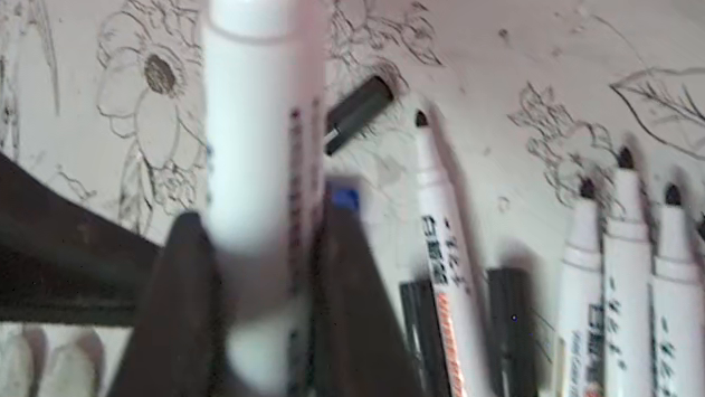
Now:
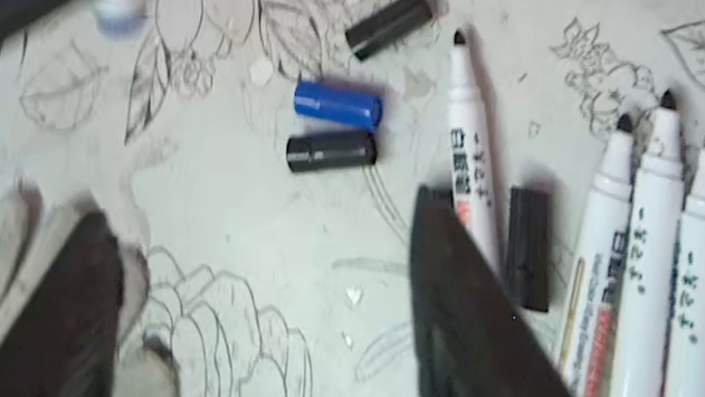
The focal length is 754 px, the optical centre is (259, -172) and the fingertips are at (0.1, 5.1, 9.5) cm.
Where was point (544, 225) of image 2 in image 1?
[526, 304]
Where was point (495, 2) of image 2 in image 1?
[451, 76]
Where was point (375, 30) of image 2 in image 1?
[342, 120]
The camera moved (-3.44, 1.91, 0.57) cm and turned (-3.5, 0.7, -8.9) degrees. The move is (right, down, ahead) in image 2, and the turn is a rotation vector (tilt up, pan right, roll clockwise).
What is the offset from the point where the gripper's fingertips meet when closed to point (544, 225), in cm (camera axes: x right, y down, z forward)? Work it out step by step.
Match in image 1: (526, 304)
Lens distortion: small
Corrected for the turn = (526, 304) rotated by (3.5, -0.7, 8.9) degrees = (436, 273)
Parallax in x = 436 - 544 = -108 px
Pixels from centre = 436 - 259 = 177 px
Depth = (focal length · move right - pixels from centre · move ahead) / parallax = (754 · (-3.44) - 177 · 0.57) / (-108) = (-2593.76 - 100.89) / (-108) = -2694.65 / (-108) = 25.0 cm
Right of the camera ≈ 9.5 cm
Down from the camera ≈ 12.2 cm
Offset = (right, down, depth) - fingertips = (9.5, 12.2, 25.0) - (0.1, 5.1, 9.5) = (9.4, 7.1, 15.5) cm
Between the fingers? no
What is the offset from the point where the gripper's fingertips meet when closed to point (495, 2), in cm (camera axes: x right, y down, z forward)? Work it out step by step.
Match in image 1: (451, 76)
Lens distortion: small
Corrected for the turn = (451, 76) rotated by (3.5, -0.7, 8.9) degrees = (401, 51)
Parallax in x = 401 - 495 = -94 px
Pixels from centre = 401 - 259 = 142 px
Depth = (focal length · move right - pixels from centre · move ahead) / parallax = (754 · (-3.44) - 142 · 0.57) / (-94) = (-2593.76 - 80.94) / (-94) = -2674.7 / (-94) = 28.5 cm
Right of the camera ≈ 8.9 cm
Down from the camera ≈ 6.1 cm
Offset = (right, down, depth) - fingertips = (8.9, 6.1, 28.5) - (0.1, 5.1, 9.5) = (8.8, 1.0, 19.0) cm
Between the fingers? no
